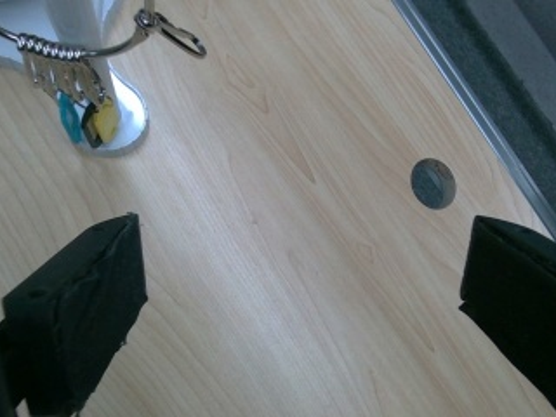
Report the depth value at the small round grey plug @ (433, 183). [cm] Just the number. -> 36.0
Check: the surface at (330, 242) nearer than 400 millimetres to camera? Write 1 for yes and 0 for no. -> 1
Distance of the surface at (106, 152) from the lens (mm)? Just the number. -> 272
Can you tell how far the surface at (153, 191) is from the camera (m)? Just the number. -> 0.282
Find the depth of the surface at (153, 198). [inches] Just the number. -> 11.1
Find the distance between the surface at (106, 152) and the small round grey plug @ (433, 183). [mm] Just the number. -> 286
